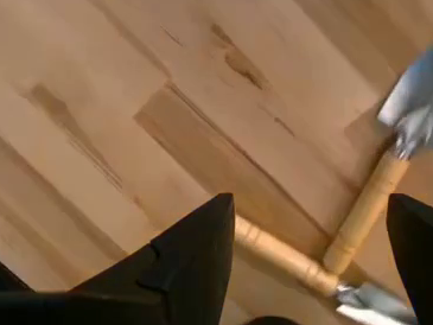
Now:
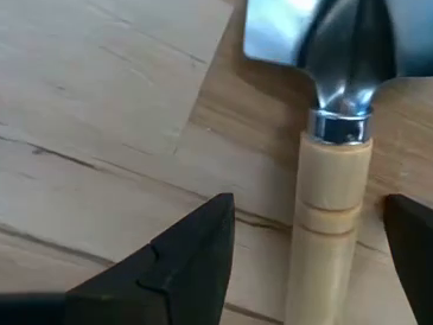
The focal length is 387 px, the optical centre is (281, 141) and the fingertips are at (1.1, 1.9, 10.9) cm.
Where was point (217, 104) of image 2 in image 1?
[355, 130]
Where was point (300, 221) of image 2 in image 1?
[369, 184]
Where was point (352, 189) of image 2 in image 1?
[397, 176]
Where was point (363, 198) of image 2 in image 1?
[394, 184]
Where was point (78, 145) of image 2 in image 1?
[294, 124]
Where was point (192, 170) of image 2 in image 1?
[333, 150]
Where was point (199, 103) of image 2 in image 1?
[348, 127]
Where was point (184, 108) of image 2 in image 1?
[342, 126]
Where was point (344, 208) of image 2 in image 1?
[392, 182]
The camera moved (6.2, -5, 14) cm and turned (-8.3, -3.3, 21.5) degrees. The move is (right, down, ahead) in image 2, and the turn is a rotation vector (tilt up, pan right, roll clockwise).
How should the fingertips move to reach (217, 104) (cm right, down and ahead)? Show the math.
In image 1: (355, 130)
Lens distortion: small
Corrected for the turn = (355, 130) rotated by (8.3, 3.3, -21.5) degrees = (359, 42)
Shift in x = 359 - 217 = 142 px
Pixels from centre = 359 - 281 = 78 px
Depth = (focal length × move right - pixels from centre × move ahead) / shift = (387 × 6.2 - 78 × 14) / 142 = (2399.4 - 1092) / 142 = 1307.4 / 142 = 9.2 cm
Right of the camera = (x - centre x) × depth / focal length = (217 - 281) × 9.2 / 387 = -1.5 cm
Down from the camera = (y - centre y) × depth / focal length = (104 - 141) × 9.2 / 387 = -0.9 cm
From the fingertips = (right, down, depth) - fingertips = (-1.5, -0.9, 9.2) - (1.1, 1.9, 10.9) = (-2.6, -2.8, -1.7) cm
Between the fingers? no
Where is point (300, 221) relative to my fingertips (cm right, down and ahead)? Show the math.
In image 1: (369, 184)
Lens distortion: small
Corrected for the turn = (369, 184) rotated by (8.3, 3.3, -21.5) degrees = (392, 89)
Shift in y = 89 - 221 = -132 px
Pixels from centre = 89 - 141 = -52 px
Depth = (focal length × move down - pixels from centre × move ahead) / shift = (387 × (-5) - (-52) × 14) / (-132) = (-1935 - (-728)) / (-132) = -1207 / (-132) = 9.1 cm
Right of the camera = (x - centre x) × depth / focal length = (300 - 281) × 9.1 / 387 = 0.4 cm
Down from the camera = (y - centre y) × depth / focal length = (221 - 141) × 9.1 / 387 = 1.9 cm
From the fingertips = (right, down, depth) - fingertips = (0.4, 1.9, 9.1) - (1.1, 1.9, 10.9) = (-0.7, 0.0, -1.8) cm
Between the fingers? yes
